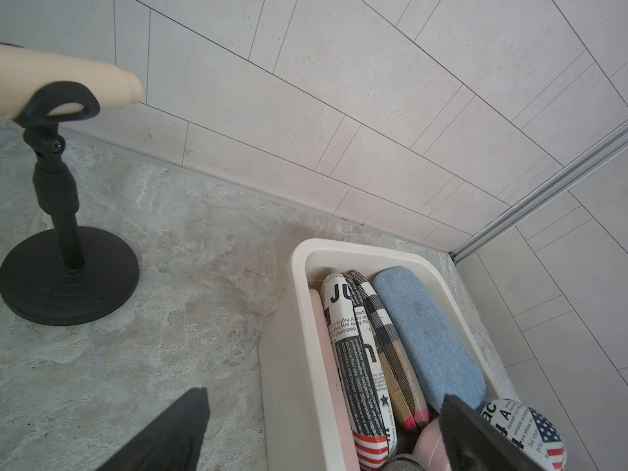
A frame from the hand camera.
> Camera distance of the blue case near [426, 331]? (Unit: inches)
~11.4 inches
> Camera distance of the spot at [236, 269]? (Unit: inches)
~15.9 inches
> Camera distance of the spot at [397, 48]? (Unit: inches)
~15.9 inches
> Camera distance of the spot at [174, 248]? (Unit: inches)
~14.9 inches
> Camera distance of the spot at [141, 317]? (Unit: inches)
~12.3 inches
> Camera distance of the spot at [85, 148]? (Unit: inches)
~16.2 inches
